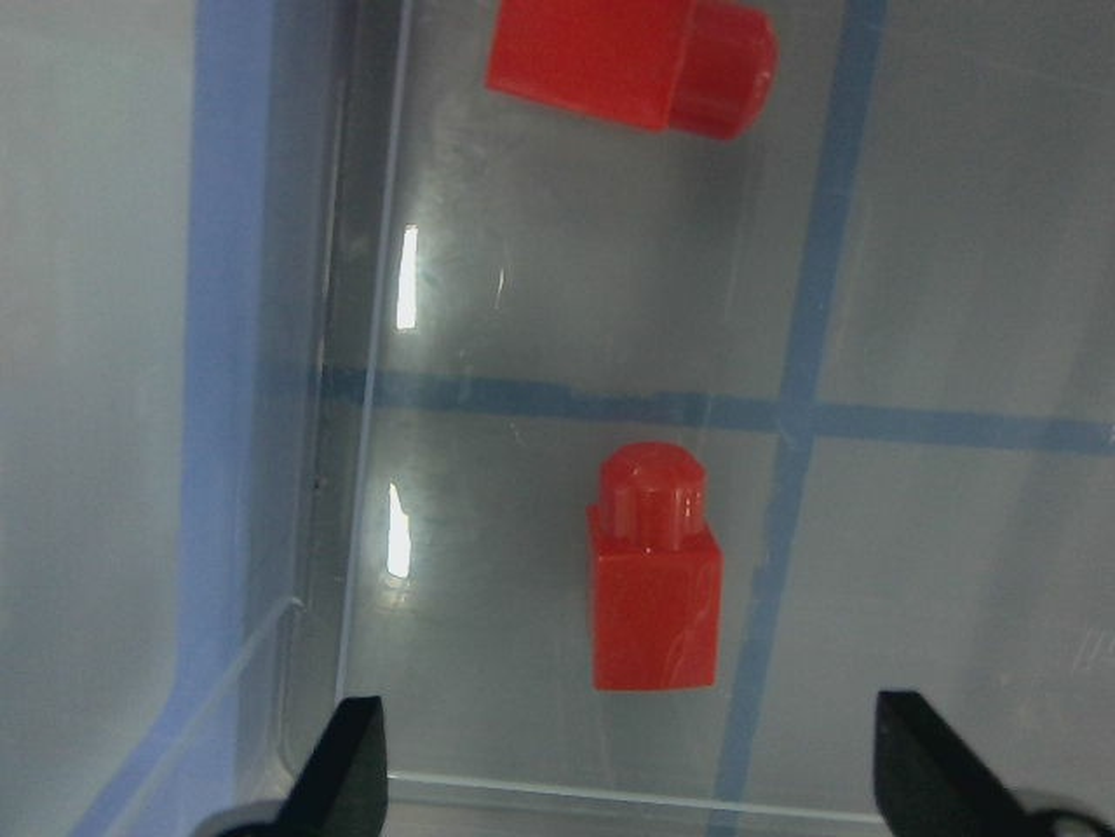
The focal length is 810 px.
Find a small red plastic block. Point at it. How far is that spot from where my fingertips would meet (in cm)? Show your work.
Where the fingertips would meet: at (624, 711), depth: about 16.0 cm
Small red plastic block: at (654, 595), depth: about 19.4 cm
Forward = object depth - fingertip depth = 19.4 - 16.0 = 3.4 cm
Right of the fingertips: about 1.0 cm
Down from the fingertips: about -1.6 cm
Total distance = sqrt(forward^2 + right^2 + down^2) = sqrt(3.4^2 + 1.0^2 + (-1.6)^2) = 3.9 cm
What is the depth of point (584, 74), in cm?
15.8
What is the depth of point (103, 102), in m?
0.108
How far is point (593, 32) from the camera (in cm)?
15.5
